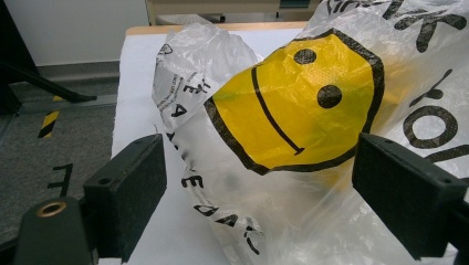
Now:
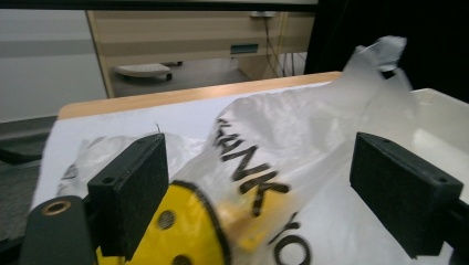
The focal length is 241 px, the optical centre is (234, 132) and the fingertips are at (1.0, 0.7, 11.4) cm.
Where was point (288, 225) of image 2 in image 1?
[429, 92]
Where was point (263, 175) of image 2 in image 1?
[424, 14]
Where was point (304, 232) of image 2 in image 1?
[446, 104]
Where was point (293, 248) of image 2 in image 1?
[430, 121]
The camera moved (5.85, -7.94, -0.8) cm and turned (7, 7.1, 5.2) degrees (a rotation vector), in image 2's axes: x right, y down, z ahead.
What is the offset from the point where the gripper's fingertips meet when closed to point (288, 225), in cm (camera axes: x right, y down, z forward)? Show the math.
In image 1: (429, 92)
Lens distortion: small
With the camera's turn undone = (429, 92) rotated by (-7, -7.1, -5.2) degrees = (379, 109)
Disparity in y = 109 - 225 = -116 px
Pixels from centre = 109 - 132 = -23 px
Depth = (focal length × move down - pixels from centre × move ahead) / disparity = (241 × (-7.94) - (-23) × (-0.8)) / (-116) = (-1913.54 - 18.4) / (-116) = -1931.94 / (-116) = 16.7 cm
Right of the camera = (x - centre x) × depth / focal length = (288 - 234) × 16.7 / 241 = 3.7 cm
Down from the camera = (y - centre y) × depth / focal length = (225 - 132) × 16.7 / 241 = 6.4 cm
From the fingertips = (right, down, depth) - fingertips = (3.7, 6.4, 16.7) - (1.0, 0.7, 11.4) = (2.7, 5.7, 5.3) cm
Is that point where the fingertips would close? no
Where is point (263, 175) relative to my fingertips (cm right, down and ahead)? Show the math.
In image 1: (424, 14)
Lens distortion: small
With the camera's turn undone = (424, 14) rotated by (-7, -7.1, -5.2) degrees = (363, 43)
Disparity in y = 43 - 175 = -132 px
Pixels from centre = 43 - 132 = -89 px
Depth = (focal length × move down - pixels from centre × move ahead) / disparity = (241 × (-7.94) - (-89) × (-0.8)) / (-132) = (-1913.54 - 71.2) / (-132) = -1984.74 / (-132) = 15.0 cm
Right of the camera = (x - centre x) × depth / focal length = (263 - 234) × 15.0 / 241 = 1.8 cm
Down from the camera = (y - centre y) × depth / focal length = (175 - 132) × 15.0 / 241 = 2.7 cm
From the fingertips = (right, down, depth) - fingertips = (1.8, 2.7, 15.0) - (1.0, 0.7, 11.4) = (0.8, 2.0, 3.6) cm
Is that point where the fingertips would close? no
